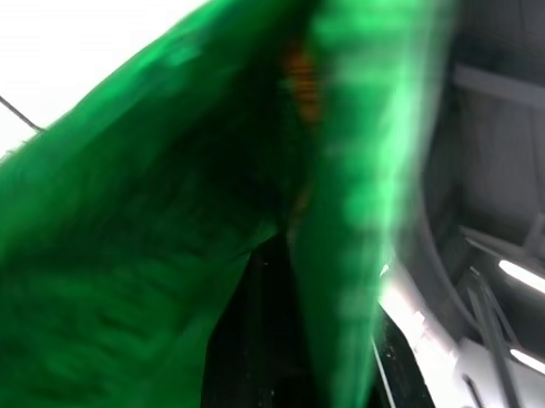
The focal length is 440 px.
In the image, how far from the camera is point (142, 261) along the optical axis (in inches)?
4.11

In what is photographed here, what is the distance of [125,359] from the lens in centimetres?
10.3

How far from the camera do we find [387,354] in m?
0.068

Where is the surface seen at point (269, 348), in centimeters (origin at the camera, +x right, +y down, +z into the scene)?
(-0.1, 2.2, 6.6)

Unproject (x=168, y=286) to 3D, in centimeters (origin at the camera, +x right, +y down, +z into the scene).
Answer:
(-2.6, 2.1, 10.8)

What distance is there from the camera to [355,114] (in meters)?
0.079

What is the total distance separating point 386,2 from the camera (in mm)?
81

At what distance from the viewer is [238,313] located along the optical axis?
69 millimetres

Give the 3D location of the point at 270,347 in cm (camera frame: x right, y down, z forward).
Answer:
(0.0, 2.2, 6.6)

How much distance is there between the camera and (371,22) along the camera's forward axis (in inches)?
3.17

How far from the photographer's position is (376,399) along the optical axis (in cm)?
6.4

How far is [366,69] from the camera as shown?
0.080m
